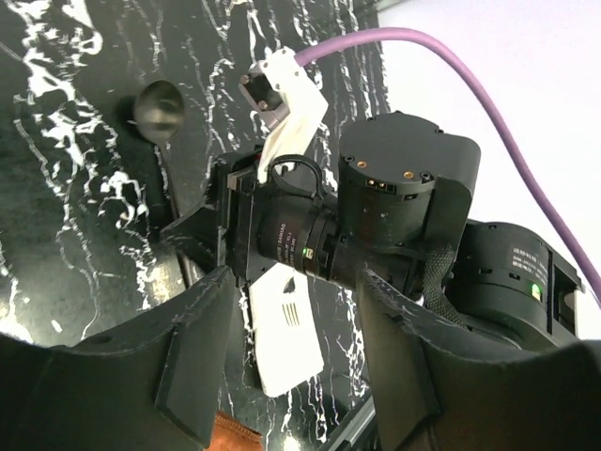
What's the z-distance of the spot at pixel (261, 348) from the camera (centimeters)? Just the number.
40.0

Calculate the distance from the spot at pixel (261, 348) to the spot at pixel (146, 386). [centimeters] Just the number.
35.0

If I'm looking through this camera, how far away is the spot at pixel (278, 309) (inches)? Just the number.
16.5

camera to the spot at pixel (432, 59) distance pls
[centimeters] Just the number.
71.3

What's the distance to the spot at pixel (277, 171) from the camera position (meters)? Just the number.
0.250

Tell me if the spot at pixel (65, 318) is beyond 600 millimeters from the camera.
no

